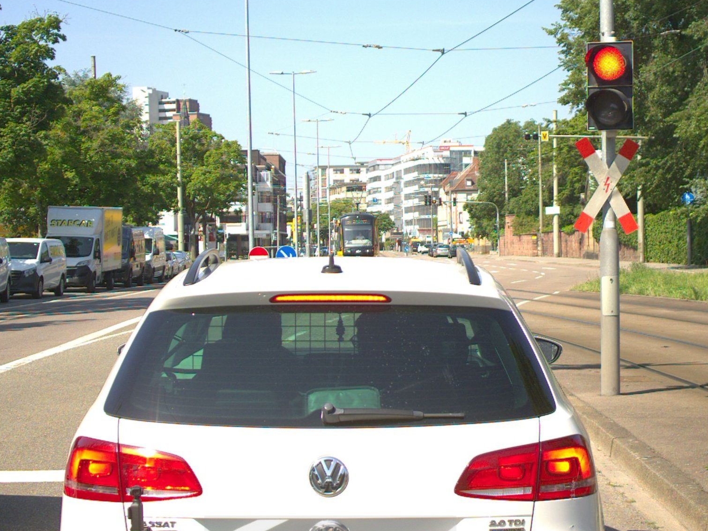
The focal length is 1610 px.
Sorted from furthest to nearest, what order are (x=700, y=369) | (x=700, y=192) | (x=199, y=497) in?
(x=700, y=192) → (x=700, y=369) → (x=199, y=497)

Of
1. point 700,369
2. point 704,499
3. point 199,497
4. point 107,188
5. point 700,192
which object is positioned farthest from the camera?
point 107,188

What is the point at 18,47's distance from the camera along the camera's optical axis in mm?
55478

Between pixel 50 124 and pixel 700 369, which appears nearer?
pixel 700 369

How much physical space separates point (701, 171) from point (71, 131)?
2437 centimetres

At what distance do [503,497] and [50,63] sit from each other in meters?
53.9

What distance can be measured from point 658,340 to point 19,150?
36.0 metres

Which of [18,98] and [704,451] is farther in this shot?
[18,98]

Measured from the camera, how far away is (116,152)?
65580mm

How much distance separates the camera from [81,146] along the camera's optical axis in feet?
210

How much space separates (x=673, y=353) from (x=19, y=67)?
40604 mm

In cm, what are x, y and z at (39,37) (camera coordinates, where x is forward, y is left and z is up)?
(5566, 1087, 783)

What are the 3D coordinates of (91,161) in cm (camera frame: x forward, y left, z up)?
(6429, 1048, 411)

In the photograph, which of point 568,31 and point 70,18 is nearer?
point 70,18

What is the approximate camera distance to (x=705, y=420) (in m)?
11.9

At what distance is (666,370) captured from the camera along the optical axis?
55.2 feet

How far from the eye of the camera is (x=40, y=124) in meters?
53.8

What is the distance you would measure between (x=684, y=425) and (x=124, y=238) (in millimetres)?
50472

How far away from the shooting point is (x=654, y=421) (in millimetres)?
11911

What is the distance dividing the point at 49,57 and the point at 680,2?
72.2ft

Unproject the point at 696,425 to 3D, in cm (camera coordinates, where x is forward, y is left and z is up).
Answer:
(1161, -248, -115)

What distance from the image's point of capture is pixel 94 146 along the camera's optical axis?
217 ft

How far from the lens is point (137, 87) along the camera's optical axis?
7247cm
